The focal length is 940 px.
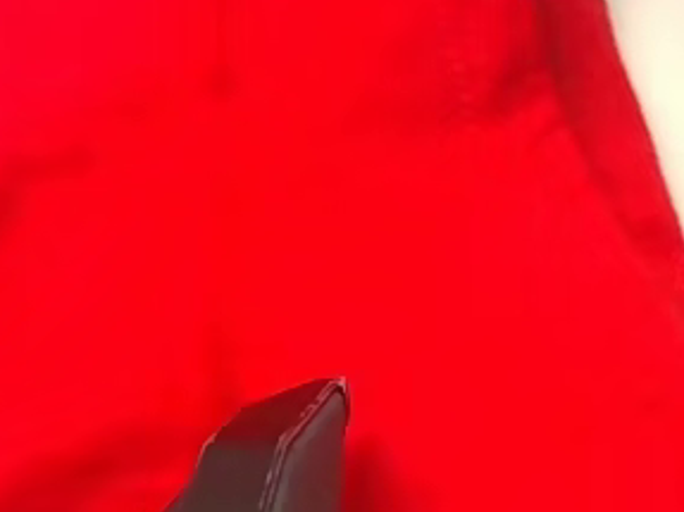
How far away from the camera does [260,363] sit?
4.34 inches

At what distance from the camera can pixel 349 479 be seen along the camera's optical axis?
0.100 m

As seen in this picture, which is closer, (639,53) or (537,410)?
(537,410)

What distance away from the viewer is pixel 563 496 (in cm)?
9.4

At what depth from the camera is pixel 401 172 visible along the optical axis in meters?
0.126

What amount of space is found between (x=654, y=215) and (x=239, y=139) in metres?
0.057

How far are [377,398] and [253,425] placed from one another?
0.026 metres

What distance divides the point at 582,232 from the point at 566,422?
3.0 cm

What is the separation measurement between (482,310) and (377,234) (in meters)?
0.018

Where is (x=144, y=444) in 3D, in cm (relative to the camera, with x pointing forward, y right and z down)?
(10.5, -2.2, 2.1)

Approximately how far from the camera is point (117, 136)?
13.3 centimetres

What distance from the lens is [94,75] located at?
0.139 m

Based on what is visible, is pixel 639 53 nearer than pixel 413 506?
No

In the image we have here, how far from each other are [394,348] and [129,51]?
0.210 ft

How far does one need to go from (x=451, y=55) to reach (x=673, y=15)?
0.123 feet

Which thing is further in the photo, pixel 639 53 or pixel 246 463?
pixel 639 53

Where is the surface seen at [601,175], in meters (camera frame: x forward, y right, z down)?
(0.128, 0.036, -0.011)

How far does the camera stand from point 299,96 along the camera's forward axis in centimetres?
13.5

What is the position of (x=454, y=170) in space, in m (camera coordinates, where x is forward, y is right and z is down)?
(0.126, 0.015, -0.011)

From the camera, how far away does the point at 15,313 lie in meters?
0.116

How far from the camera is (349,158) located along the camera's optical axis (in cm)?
12.8
